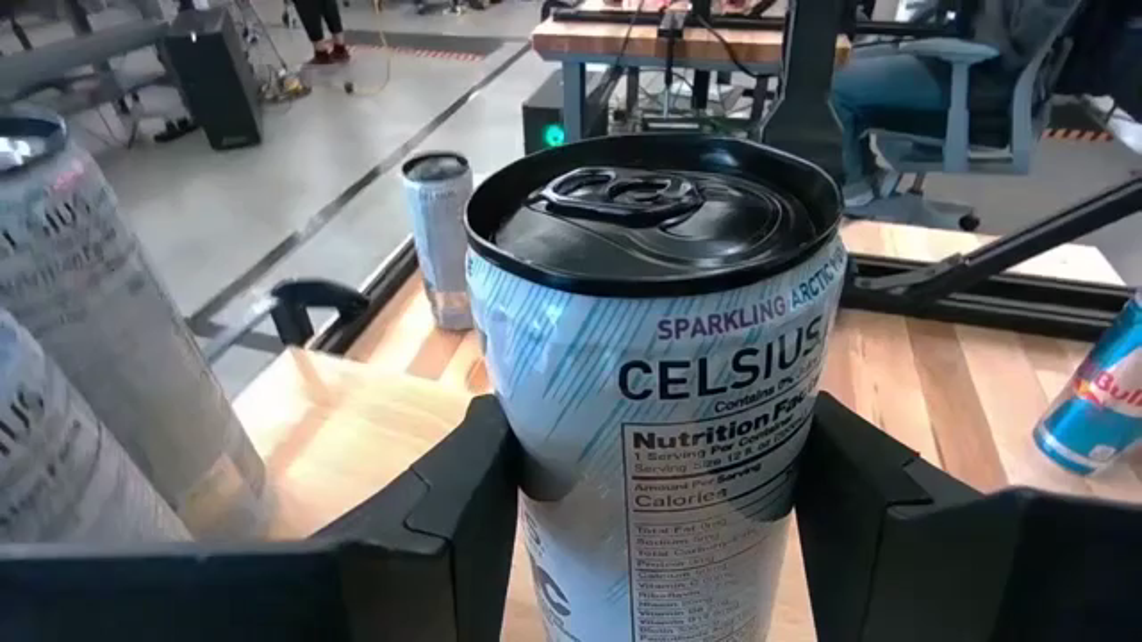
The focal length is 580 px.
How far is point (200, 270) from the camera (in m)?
2.170
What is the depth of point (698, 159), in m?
0.098
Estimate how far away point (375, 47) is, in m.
4.441
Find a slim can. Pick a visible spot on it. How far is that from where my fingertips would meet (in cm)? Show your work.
Where the fingertips would meet: at (628, 426), depth ≈ 11.0 cm
Slim can: at (438, 172), depth ≈ 47.5 cm
Ahead = object depth − fingertip depth = 47.5 − 11.0 = 36.5 cm
Right of the fingertips ≈ -12.2 cm
Down from the fingertips ≈ -14.6 cm
Straight-line distance = √(ahead² + right² + down²) = √(36.5² + (-12.2)² + (-14.6)²) = 41.2 cm
